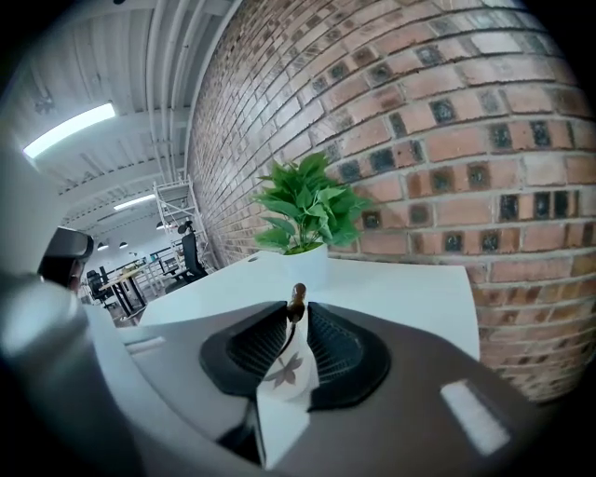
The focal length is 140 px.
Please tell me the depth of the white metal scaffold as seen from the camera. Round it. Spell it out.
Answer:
Two hundred twenty-seven centimetres
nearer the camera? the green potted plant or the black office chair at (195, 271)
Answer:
The green potted plant
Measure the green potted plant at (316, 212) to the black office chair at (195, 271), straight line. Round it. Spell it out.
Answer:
One hundred ninety-one centimetres
